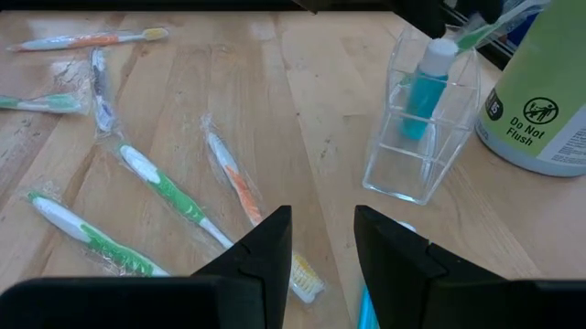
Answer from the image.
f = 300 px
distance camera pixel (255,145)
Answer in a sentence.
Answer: Relative to the camera, pixel (255,145) sits at a depth of 27.5 centimeters.
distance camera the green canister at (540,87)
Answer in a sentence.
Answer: Relative to the camera, the green canister at (540,87) sits at a depth of 23.3 centimeters.
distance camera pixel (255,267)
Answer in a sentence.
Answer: Relative to the camera, pixel (255,267) sits at a depth of 6.2 centimeters.
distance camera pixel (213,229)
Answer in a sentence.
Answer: Relative to the camera, pixel (213,229) sits at a depth of 20.9 centimeters.
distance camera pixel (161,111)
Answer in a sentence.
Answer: Relative to the camera, pixel (161,111) sits at a depth of 30.2 centimeters.
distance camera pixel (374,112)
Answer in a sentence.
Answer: Relative to the camera, pixel (374,112) sits at a depth of 32.1 centimeters.
